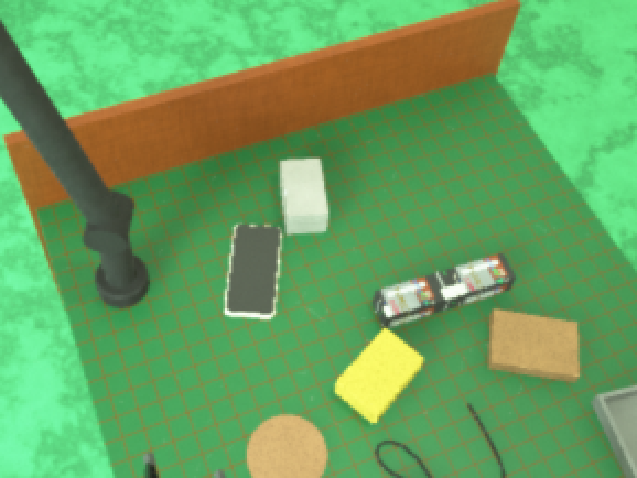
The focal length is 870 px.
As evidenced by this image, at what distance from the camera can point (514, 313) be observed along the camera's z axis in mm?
1275

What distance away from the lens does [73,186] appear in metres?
1.02

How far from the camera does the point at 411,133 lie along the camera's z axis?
1465mm

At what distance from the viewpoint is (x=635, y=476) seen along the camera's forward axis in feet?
3.81

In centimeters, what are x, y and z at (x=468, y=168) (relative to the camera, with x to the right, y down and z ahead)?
(24.8, -11.7, 143.4)

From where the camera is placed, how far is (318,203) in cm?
131.5

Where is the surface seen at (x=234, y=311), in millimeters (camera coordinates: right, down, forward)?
(-120, 102, 1262)

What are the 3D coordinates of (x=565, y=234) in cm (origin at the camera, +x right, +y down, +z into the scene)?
(38.9, -0.8, 138.0)

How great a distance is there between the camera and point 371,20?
274.7 centimetres

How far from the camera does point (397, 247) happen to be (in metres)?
1.35

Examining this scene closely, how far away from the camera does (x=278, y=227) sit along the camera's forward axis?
1.34m

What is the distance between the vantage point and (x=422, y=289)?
4.152ft
